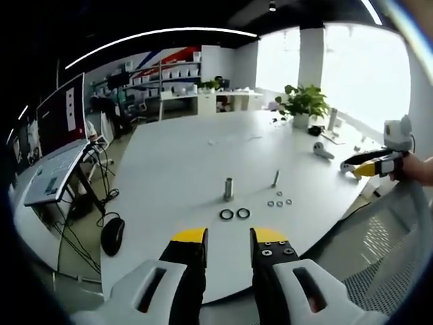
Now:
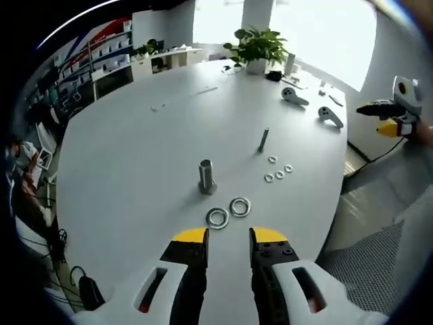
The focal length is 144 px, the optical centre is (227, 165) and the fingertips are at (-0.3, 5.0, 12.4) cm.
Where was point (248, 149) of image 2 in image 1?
[265, 184]
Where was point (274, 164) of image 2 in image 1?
[279, 196]
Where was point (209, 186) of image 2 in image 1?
[229, 196]
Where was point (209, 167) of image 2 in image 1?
[230, 183]
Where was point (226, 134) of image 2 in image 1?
[254, 171]
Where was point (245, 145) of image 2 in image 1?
[264, 180]
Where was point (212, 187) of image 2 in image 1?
[230, 198]
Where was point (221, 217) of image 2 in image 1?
[230, 214]
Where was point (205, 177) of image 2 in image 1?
[227, 188]
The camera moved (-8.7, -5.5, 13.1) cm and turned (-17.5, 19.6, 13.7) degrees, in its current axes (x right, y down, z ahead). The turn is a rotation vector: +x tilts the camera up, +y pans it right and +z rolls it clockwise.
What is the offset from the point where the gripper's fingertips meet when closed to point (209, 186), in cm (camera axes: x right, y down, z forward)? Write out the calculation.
Match in image 1: (229, 196)
Lens distortion: small
Without the rotation = (229, 196) rotated by (17.5, -19.6, -13.7) degrees = (181, 157)
Shift in y = 157 − 186 = -29 px
Pixels from centre = 157 − 165 = -8 px
Depth = (focal length × move down − pixels from centre × move ahead) / shift = (144 × (-5.5) − (-8) × 13.1) / (-29) = (-792 − (-104.8)) / (-29) = -687.2 / (-29) = 23.7 cm
Right of the camera = (x − centre x) × depth / focal length = (209 − 227) × 23.7 / 144 = -3.0 cm
Down from the camera = (y − centre y) × depth / focal length = (186 − 165) × 23.7 / 144 = 3.5 cm
Offset = (right, down, depth) − fingertips = (-3.0, 3.5, 23.7) − (-0.3, 5.0, 12.4) = (-2.7, -1.5, 11.3) cm
Between the fingers? no
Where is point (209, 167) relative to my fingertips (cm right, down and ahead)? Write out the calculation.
Match in image 1: (230, 183)
Lens distortion: small
Without the rotation = (230, 183) rotated by (17.5, -19.6, -13.7) degrees = (178, 143)
Shift in x = 178 − 209 = -31 px
Pixels from centre = 178 − 227 = -49 px
Depth = (focal length × move right − pixels from centre × move ahead) / shift = (144 × (-8.7) − (-49) × 13.1) / (-31) = (-1252.8 − (-641.9)) / (-31) = -610.9 / (-31) = 19.7 cm
Right of the camera = (x − centre x) × depth / focal length = (209 − 227) × 19.7 / 144 = -2.5 cm
Down from the camera = (y − centre y) × depth / focal length = (167 − 165) × 19.7 / 144 = 0.3 cm
Offset = (right, down, depth) − fingertips = (-2.5, 0.3, 19.7) − (-0.3, 5.0, 12.4) = (-2.2, -4.7, 7.3) cm
Between the fingers? no
